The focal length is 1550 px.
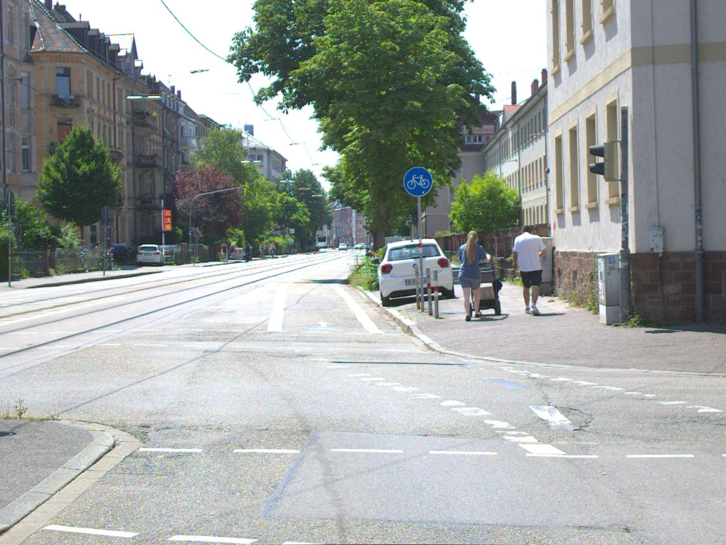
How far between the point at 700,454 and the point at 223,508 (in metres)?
3.96

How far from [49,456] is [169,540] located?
2.76 metres

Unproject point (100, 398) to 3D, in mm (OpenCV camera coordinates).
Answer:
(-2506, 1191, 14866)

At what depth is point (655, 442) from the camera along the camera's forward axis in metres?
12.1

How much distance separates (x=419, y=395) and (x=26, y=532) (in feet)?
23.8

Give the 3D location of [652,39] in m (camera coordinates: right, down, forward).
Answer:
(4.30, -3.44, 23.08)

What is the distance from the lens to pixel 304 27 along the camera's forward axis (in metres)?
60.8

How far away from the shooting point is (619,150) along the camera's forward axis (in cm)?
2324

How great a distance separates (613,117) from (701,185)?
4077 mm

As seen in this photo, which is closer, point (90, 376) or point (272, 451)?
point (272, 451)

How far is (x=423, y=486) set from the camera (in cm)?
984

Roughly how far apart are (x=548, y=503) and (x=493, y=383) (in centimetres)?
719

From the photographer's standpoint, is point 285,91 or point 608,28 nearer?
point 608,28

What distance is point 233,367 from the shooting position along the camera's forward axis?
61.5ft

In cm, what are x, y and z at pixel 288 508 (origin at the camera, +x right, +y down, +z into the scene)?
(-43, 136, 899)

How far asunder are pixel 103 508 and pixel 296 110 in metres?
58.2

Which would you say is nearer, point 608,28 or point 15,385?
point 15,385

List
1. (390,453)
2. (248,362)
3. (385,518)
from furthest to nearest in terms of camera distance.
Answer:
(248,362)
(390,453)
(385,518)

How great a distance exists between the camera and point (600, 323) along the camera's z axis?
81.5 feet

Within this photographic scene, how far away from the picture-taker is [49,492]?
9.39 metres

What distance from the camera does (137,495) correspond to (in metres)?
9.48

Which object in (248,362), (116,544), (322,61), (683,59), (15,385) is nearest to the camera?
(116,544)

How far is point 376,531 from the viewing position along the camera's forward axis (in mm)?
8344
